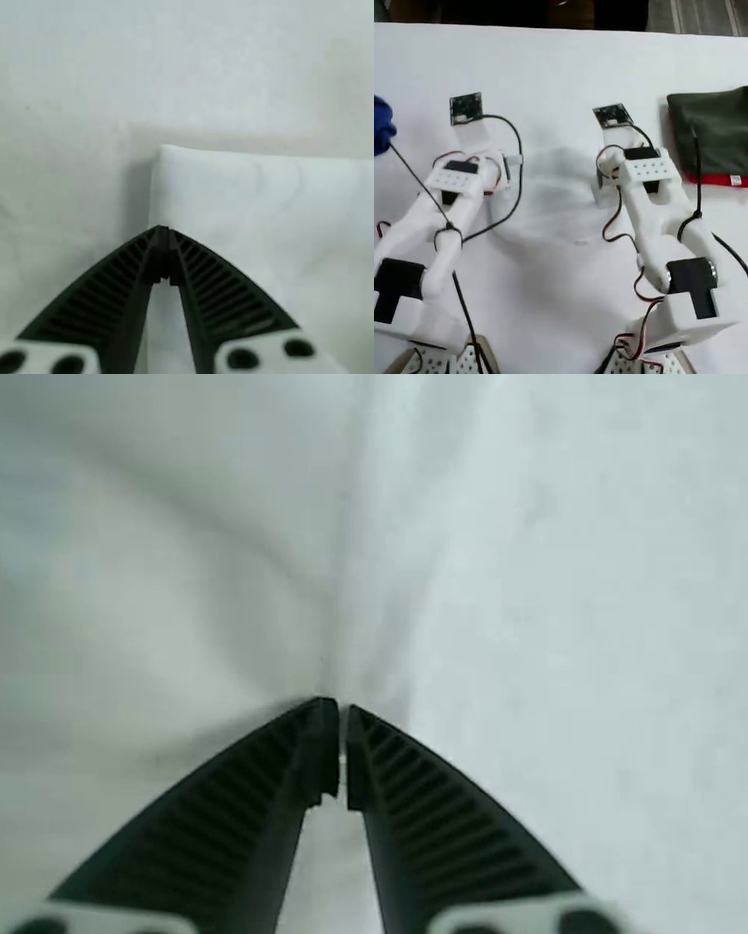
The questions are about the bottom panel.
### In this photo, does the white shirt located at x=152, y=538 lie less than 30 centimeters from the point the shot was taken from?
yep

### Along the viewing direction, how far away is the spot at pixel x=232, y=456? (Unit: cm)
about 12.4 centimeters

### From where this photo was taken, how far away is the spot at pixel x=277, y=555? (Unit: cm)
about 13.0 centimeters

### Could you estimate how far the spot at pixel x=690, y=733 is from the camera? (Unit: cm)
about 14.0 centimeters

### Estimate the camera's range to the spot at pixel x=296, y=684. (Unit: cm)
about 13.9 centimeters

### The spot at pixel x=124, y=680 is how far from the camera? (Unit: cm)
about 13.9 centimeters

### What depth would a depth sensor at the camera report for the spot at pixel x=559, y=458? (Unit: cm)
about 12.3 centimeters

